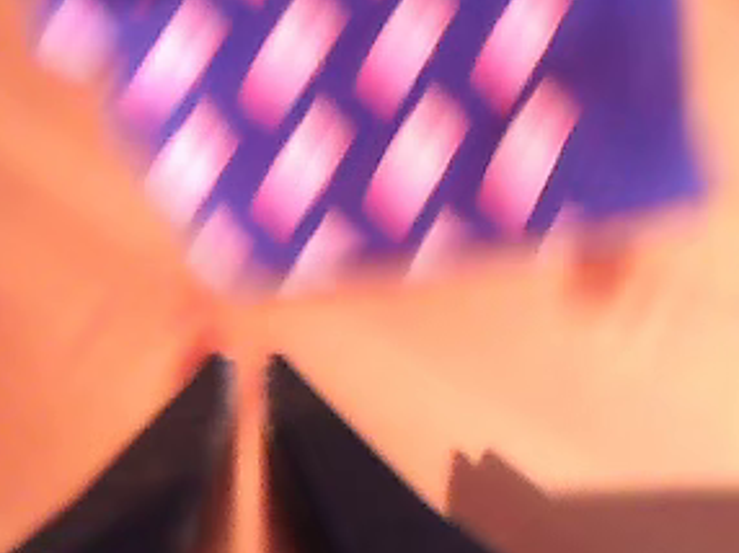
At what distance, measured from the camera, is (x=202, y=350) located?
30.9 centimetres

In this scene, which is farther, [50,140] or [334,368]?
[50,140]

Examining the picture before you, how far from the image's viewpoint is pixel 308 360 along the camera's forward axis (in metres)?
0.297

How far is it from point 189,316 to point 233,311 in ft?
0.043

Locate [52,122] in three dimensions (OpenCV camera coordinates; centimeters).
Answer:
(-9.9, -4.8, 35.7)

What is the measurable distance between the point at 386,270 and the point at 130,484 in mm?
201

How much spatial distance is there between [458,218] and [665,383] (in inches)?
2.27

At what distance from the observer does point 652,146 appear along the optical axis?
278 millimetres

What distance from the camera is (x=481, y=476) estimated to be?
10.72 inches

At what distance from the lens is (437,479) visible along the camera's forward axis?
276mm

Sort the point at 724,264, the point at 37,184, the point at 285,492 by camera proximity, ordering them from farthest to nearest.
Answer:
the point at 37,184 > the point at 724,264 > the point at 285,492

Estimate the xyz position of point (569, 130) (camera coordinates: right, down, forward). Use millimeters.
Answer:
(46, -34, 276)

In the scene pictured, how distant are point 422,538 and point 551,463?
178mm

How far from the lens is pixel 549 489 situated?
266mm

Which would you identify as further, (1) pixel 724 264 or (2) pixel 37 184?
(2) pixel 37 184

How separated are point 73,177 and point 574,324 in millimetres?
157

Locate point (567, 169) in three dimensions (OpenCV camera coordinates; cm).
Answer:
(4.5, -2.5, 27.9)

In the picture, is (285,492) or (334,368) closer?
(285,492)

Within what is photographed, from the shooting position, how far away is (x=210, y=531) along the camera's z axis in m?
0.107

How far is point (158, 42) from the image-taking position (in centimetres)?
27.0

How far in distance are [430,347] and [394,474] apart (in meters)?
0.182

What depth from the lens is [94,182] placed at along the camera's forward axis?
0.343 metres

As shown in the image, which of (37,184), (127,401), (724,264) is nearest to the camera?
(724,264)
